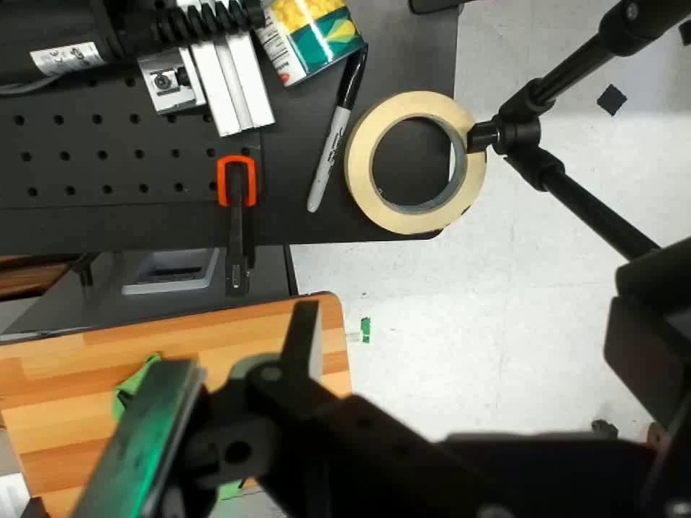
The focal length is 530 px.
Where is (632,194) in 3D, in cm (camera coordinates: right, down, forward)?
(67.4, -15.2, 119.8)

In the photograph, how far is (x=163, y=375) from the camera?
112 millimetres

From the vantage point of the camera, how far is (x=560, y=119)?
1128mm

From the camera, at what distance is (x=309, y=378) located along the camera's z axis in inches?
4.47

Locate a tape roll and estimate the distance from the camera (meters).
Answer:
[360, 162], 0.394 meters

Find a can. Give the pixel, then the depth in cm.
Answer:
(316, 37), 34.8 cm

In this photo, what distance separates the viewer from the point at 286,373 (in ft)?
0.376

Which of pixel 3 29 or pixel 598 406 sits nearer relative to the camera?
pixel 3 29

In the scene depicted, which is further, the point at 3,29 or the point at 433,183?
the point at 433,183

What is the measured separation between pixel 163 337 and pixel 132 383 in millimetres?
60

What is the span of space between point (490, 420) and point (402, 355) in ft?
1.019

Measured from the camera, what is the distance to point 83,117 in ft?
1.229

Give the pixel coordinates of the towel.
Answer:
[133,386]

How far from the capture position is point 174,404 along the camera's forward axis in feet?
0.338

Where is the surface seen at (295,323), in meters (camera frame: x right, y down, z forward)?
(-0.013, 0.017, 0.140)

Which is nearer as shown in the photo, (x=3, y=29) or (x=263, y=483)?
(x=263, y=483)

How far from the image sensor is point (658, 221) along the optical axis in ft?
4.028

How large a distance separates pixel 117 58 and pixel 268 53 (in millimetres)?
92

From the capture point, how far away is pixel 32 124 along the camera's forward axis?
37.3 cm

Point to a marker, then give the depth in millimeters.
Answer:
(331, 154), 396 millimeters

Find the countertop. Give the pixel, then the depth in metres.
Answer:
[229, 339], 0.629 metres

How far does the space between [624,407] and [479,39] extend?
103.8 centimetres
